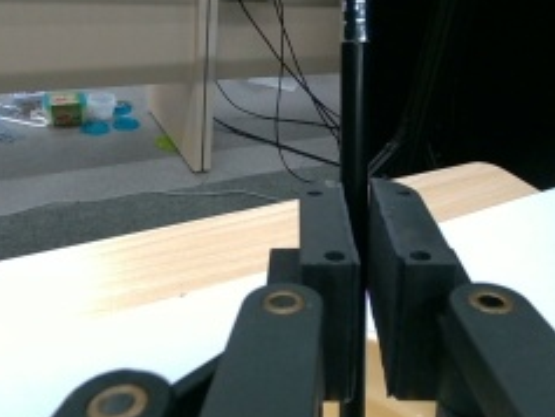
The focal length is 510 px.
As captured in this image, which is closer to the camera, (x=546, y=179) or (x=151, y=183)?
(x=546, y=179)

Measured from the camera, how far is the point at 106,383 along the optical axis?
6.1cm

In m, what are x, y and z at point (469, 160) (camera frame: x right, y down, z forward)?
(0.489, -0.123, 1.258)

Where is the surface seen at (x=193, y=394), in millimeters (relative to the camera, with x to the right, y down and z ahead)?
(-11, 24, 67)

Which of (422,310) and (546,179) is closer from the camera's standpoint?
(422,310)

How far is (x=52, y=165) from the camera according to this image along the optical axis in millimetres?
1741

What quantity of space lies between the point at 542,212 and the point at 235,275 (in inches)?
11.21

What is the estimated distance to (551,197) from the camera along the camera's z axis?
0.469 metres

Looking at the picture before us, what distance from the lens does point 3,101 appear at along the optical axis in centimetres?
210.2

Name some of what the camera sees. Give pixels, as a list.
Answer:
- rod (352, 83)

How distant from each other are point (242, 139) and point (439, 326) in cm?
200.8

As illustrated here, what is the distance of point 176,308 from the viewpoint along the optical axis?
0.309m

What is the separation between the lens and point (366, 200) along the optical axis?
11.0 cm

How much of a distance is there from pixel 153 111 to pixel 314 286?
214.0 centimetres

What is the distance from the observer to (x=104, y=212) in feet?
5.095

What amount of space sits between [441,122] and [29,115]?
1569 mm

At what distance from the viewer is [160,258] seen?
378 mm

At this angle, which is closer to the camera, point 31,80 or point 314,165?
point 31,80
